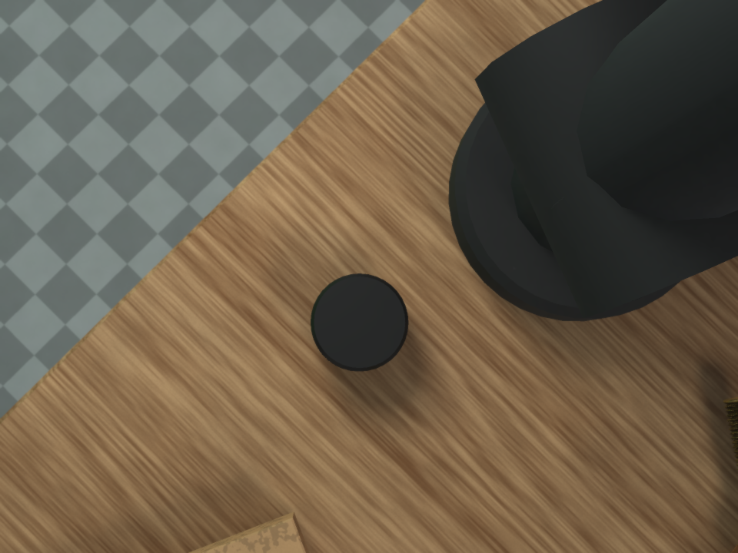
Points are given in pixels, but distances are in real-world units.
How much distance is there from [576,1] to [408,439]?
0.681ft

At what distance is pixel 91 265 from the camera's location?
1.150 meters

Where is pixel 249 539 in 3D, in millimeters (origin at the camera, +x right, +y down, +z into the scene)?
(-49, 107, 507)

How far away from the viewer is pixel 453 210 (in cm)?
52.4

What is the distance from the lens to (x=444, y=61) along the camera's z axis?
0.548m

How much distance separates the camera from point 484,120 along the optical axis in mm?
511

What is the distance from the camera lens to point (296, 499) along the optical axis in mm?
531

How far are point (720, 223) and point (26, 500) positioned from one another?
0.312 m

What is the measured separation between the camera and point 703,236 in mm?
386

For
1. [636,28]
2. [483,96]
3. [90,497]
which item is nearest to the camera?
[636,28]

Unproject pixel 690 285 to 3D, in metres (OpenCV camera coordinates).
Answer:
(0.141, 0.004, 0.544)

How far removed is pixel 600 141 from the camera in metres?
0.379

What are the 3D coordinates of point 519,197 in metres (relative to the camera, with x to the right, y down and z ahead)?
(0.060, -0.032, 0.497)

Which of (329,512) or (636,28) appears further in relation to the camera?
(329,512)

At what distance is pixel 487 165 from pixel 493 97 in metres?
0.091

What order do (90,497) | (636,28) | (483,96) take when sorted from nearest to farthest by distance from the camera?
(636,28) < (483,96) < (90,497)

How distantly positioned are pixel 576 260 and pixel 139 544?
0.770ft

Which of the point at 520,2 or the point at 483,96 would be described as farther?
the point at 520,2

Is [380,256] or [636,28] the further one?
[380,256]

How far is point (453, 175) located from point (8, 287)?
72.8 cm

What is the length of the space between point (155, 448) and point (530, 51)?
9.57 inches

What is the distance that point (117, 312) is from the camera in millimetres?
535

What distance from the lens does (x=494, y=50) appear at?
1.802 ft
